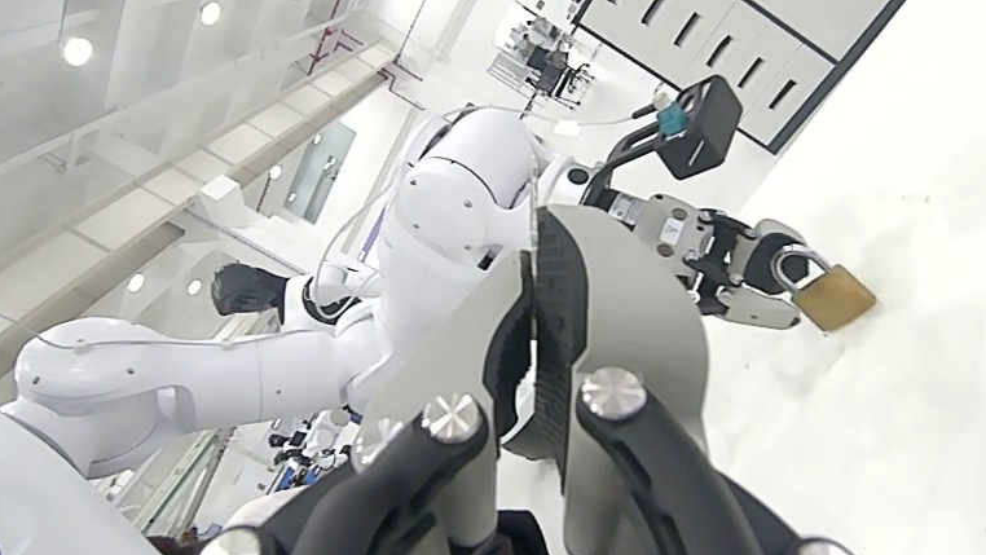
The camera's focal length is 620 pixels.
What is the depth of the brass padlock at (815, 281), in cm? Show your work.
Real span ≈ 6.5 cm
Edge pixels: (780, 249), (855, 319)
Span in pixels = √((855 - 780)² + (319 - 249)²) = 103 px
Distance = focal length × real span / span in pixels = 620 × 6.5 / 103 = 39.1 cm
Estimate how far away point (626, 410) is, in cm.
8.3
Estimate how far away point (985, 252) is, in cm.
32.7
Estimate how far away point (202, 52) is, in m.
5.043
